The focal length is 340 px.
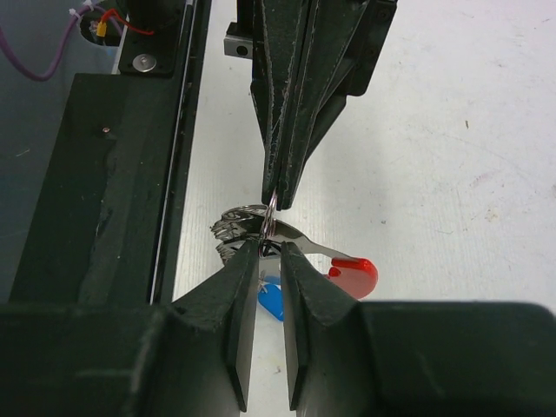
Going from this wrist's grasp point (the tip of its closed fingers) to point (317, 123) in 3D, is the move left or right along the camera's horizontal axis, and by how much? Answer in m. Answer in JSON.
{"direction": "right", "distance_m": 0.023}

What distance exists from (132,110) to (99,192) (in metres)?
0.11

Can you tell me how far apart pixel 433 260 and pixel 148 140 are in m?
0.35

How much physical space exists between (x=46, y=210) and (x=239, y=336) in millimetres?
382

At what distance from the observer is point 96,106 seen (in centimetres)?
42.0

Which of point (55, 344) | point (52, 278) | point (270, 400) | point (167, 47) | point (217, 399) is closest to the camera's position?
point (55, 344)

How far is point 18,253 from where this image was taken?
349mm

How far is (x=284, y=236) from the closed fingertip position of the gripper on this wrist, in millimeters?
20

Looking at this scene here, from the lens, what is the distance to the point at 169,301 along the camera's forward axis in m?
0.34

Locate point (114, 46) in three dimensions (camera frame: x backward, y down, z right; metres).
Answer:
(-0.460, -0.218, -0.220)

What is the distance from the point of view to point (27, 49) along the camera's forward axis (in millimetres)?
448

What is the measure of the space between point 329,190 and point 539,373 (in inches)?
14.44

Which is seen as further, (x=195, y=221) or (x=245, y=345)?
(x=195, y=221)

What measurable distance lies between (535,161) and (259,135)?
0.34 metres

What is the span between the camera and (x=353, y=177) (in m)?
0.40

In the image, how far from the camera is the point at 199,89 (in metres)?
0.45

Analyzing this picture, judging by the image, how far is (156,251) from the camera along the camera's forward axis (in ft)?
1.18

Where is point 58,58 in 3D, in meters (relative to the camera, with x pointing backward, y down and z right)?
(-0.443, -0.195, -0.285)

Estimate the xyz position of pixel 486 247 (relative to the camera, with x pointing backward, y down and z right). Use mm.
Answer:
(-376, 44, 233)

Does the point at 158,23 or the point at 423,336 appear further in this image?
the point at 158,23

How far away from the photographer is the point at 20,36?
0.45 meters

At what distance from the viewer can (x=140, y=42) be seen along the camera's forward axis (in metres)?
0.45

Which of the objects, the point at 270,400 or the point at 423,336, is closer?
the point at 423,336

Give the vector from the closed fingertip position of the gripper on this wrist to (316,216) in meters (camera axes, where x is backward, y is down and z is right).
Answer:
(-0.231, -0.008, 0.048)

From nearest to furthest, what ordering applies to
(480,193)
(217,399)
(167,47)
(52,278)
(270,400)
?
(217,399) → (270,400) → (52,278) → (480,193) → (167,47)

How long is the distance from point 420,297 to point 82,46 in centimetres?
52.6

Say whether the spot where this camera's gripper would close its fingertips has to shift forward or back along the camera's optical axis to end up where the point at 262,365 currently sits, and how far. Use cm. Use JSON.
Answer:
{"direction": "forward", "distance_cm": 17.1}
